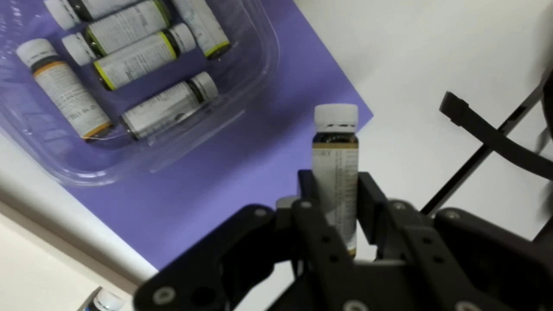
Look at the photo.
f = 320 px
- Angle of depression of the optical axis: 70 degrees
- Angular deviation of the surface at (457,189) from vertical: 90 degrees
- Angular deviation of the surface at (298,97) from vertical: 89 degrees
